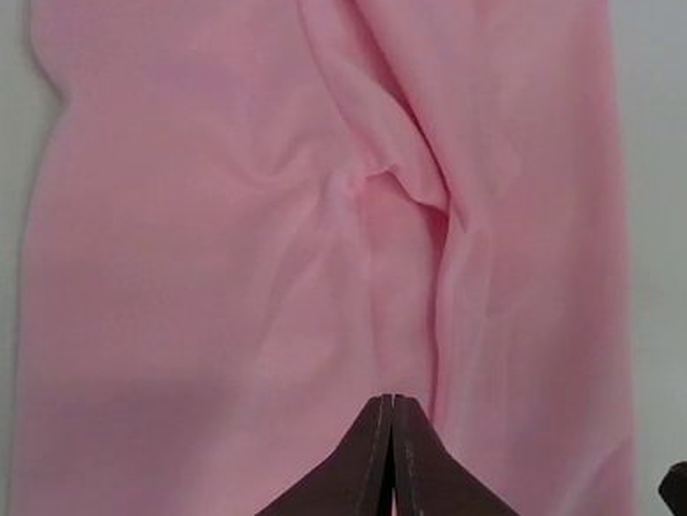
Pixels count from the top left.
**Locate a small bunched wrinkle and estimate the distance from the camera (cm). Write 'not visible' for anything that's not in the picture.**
<400, 186>, 25.1 centimeters

